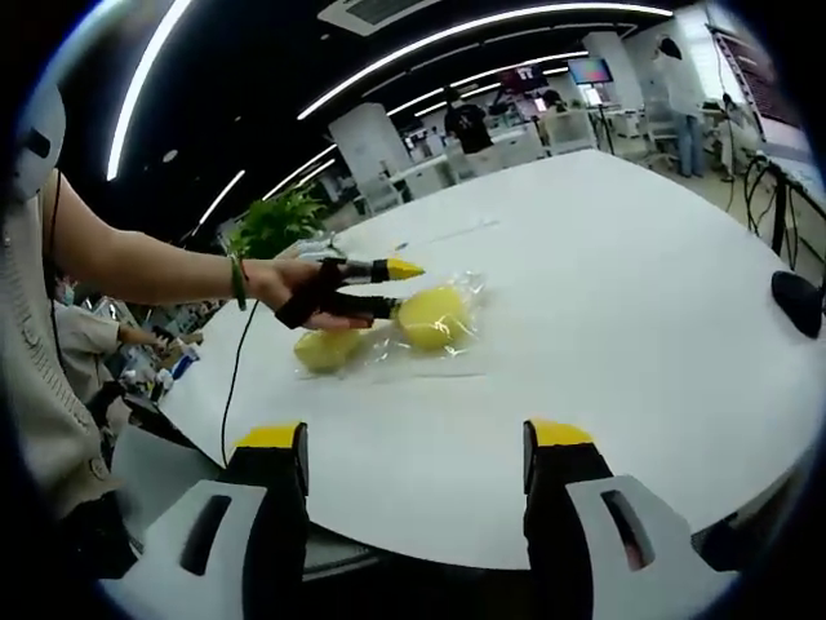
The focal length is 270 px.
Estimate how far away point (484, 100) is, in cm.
415.8
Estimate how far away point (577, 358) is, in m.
0.209
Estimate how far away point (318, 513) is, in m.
0.186
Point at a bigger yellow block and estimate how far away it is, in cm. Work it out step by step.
Pixel: (434, 322)
Endpoints: (404, 332), (464, 305)
Span in the image = √((464 − 404)² + (332 − 305)²) = 66 px
Physical span ≈ 7.4 cm
Distance = focal length × physical span / span in the image = 270 × 7.4 / 66 = 30.3 cm
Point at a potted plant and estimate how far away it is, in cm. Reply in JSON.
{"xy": [288, 218], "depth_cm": 80.8}
